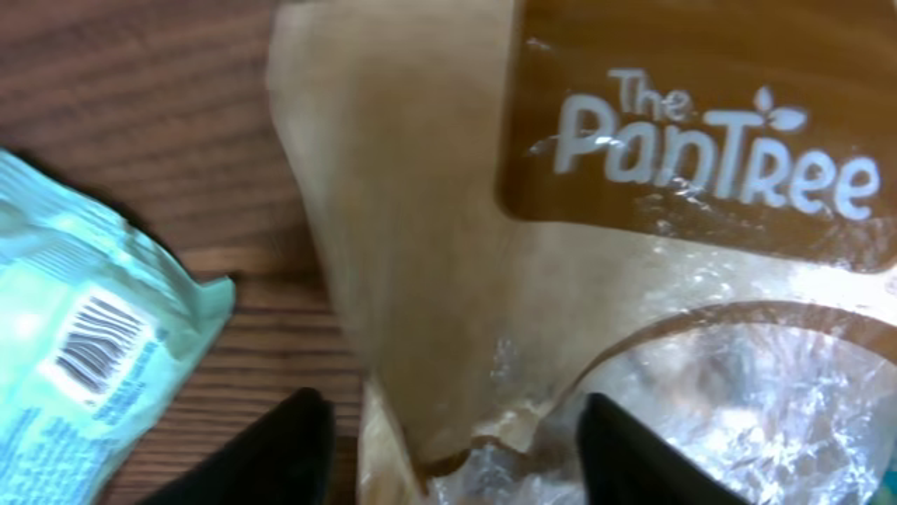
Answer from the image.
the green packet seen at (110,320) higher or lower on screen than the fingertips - higher
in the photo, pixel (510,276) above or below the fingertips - above
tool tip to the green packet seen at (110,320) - 79 millimetres
